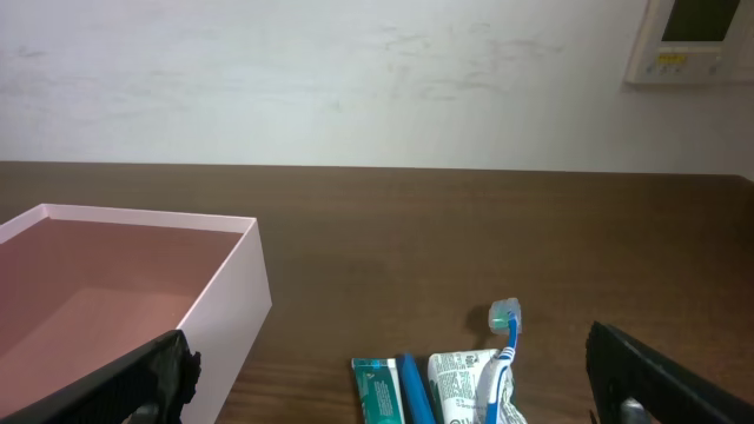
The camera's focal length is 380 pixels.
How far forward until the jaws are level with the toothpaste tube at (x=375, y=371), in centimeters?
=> 13.1 cm
